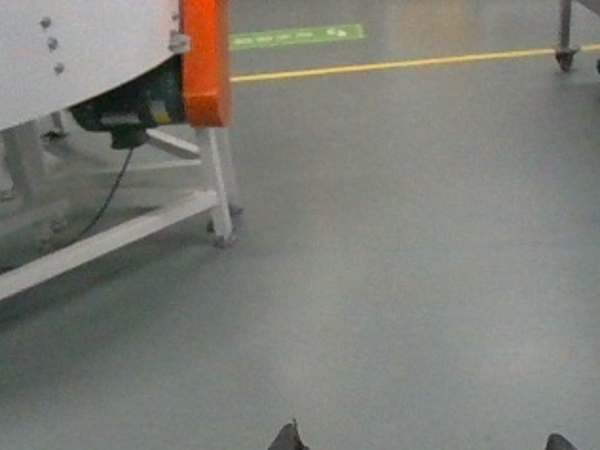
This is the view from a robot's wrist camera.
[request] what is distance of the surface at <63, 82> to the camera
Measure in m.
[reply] roughly 1.579 meters
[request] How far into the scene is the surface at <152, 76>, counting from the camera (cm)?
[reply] roughly 188.6 centimeters
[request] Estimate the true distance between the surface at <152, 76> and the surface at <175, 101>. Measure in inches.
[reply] roughly 3.0 inches
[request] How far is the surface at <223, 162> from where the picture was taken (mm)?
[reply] roughly 2380 millimeters
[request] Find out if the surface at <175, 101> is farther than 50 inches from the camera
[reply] yep
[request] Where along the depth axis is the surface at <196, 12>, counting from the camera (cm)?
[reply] roughly 187.6 centimeters
